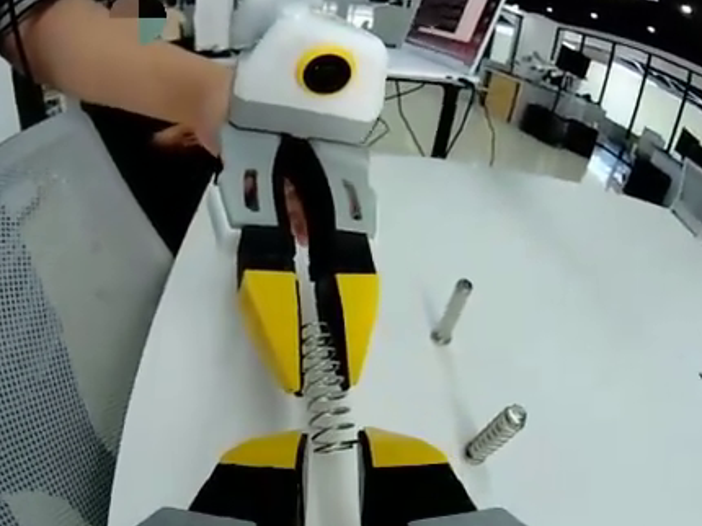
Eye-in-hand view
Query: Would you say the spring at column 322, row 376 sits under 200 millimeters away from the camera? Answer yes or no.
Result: yes
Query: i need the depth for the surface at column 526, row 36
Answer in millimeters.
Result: 4224
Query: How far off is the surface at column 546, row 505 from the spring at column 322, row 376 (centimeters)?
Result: 18.1
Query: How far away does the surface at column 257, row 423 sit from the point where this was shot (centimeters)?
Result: 18.8
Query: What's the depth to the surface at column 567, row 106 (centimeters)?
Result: 394.4
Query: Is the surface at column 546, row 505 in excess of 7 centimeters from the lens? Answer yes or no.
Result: yes
